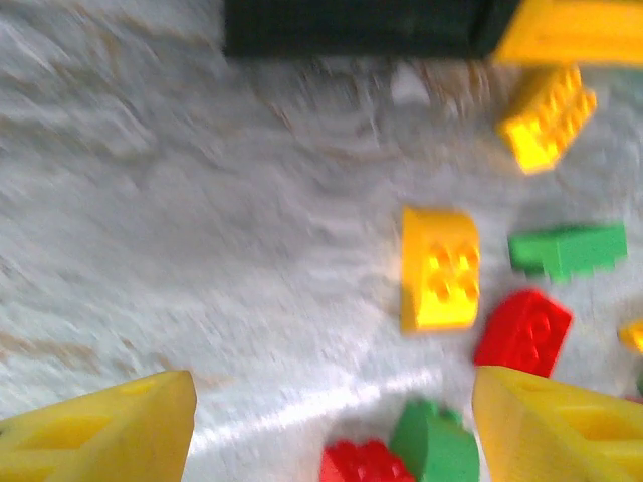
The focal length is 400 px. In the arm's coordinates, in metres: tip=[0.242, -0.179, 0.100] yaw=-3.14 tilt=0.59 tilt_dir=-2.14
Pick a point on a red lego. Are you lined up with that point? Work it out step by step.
Red lego: pixel (363, 464)
Where the gripper would land: (265, 327)
Offset right in the image ≈ 0.039 m
Offset up in the image ≈ -0.057 m
Image right, in the arm's axes = (cos(yaw), sin(yaw)) = (cos(-3.14), sin(-3.14)) = (-1.000, -0.002)
Image up, in the arm's axes = (-sin(yaw), cos(yaw)) = (0.002, -1.000)
Move = offset right × image right + offset up × image up = 0.039 × (-1.000, -0.002) + (-0.057) × (0.002, -1.000) = (-0.039, 0.057) m
Goal = tip + move = (0.242, -0.179) + (-0.039, 0.057) = (0.203, -0.122) m
Distance to move = √((-0.039)² + 0.057²) = 0.069 m
Lined up (within 0.02 m)? 0.069 ≥ 0.02, so no
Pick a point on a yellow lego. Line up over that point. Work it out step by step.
Yellow lego: pixel (440, 269)
Where the gripper would land: (265, 327)
Offset right in the image ≈ 0.077 m
Offset up in the image ≈ 0.025 m
Image right, in the arm's axes = (cos(yaw), sin(yaw)) = (cos(-3.14), sin(-3.14)) = (-1.000, -0.002)
Image up, in the arm's axes = (-sin(yaw), cos(yaw)) = (0.002, -1.000)
Move = offset right × image right + offset up × image up = 0.077 × (-1.000, -0.002) + 0.025 × (0.002, -1.000) = (-0.077, -0.025) m
Goal = tip + move = (0.242, -0.179) + (-0.077, -0.025) = (0.165, -0.204) m
Distance to move = √((-0.077)² + (-0.025)²) = 0.081 m
Lined up to begin with (within 0.02 m)? 0.081 ≥ 0.02, so no
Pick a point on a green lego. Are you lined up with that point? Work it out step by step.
Green lego: pixel (434, 444)
Where the gripper would land: (265, 327)
Offset right in the image ≈ 0.072 m
Offset up in the image ≈ -0.052 m
Image right, in the arm's axes = (cos(yaw), sin(yaw)) = (cos(-3.14), sin(-3.14)) = (-1.000, -0.002)
Image up, in the arm's axes = (-sin(yaw), cos(yaw)) = (0.002, -1.000)
Move = offset right × image right + offset up × image up = 0.072 × (-1.000, -0.002) + (-0.052) × (0.002, -1.000) = (-0.072, 0.052) m
Goal = tip + move = (0.242, -0.179) + (-0.072, 0.052) = (0.170, -0.127) m
Distance to move = √((-0.072)² + 0.052²) = 0.089 m
Lined up (within 0.02 m)? 0.089 ≥ 0.02, so no
